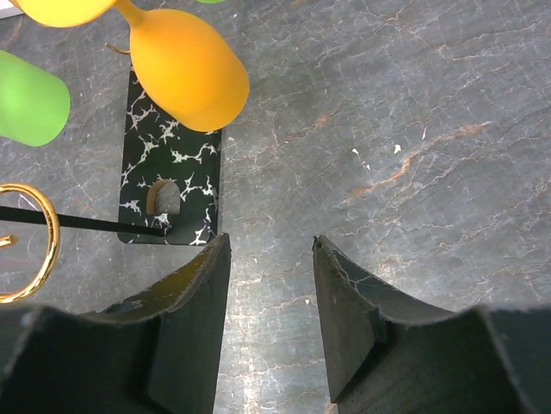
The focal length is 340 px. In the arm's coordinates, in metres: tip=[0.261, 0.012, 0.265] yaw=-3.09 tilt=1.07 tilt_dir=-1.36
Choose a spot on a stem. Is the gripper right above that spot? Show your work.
Stem: pixel (133, 13)
Spot straight below the gripper: (332, 255)
Gap right in the picture ~ -0.095 m
Gap up in the picture ~ 0.148 m
Picture right, in the arm's axes = (cos(yaw), sin(yaw)) = (cos(-3.09), sin(-3.09)) = (-0.999, -0.052)
Picture up, in the arm's axes = (-sin(yaw), cos(yaw)) = (0.052, -0.999)
Move = gap right * picture right + gap up * picture up = -0.095 * (-0.999, -0.052) + 0.148 * (0.052, -0.999) = (0.103, -0.143) m
Goal = tip + move = (0.261, 0.012) + (0.103, -0.143) = (0.364, -0.131) m
Distance to move = sqrt(0.103**2 + (-0.143)**2) = 0.176 m
Lined up (within 0.02 m)? 0.176 >= 0.02, so no
